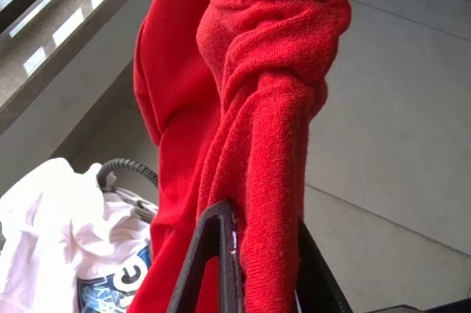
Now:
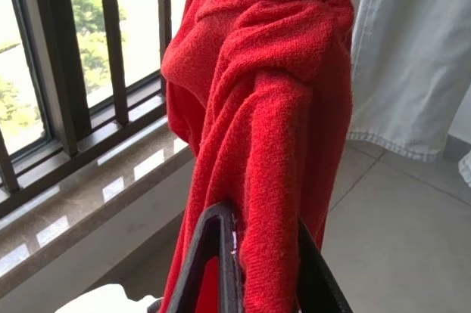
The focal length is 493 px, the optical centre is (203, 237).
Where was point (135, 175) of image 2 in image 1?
[56, 42]
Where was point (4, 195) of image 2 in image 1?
out of view
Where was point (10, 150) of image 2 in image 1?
out of view
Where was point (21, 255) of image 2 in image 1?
out of view
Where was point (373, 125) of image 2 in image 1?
out of view
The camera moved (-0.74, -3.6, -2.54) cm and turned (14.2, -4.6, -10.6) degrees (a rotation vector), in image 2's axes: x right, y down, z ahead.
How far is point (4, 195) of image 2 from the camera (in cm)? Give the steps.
Match in image 1: out of view, so can't triangulate
Depth: about 82.8 cm
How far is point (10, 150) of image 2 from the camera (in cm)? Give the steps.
Match in image 1: out of view, so can't triangulate
Depth: about 89.5 cm
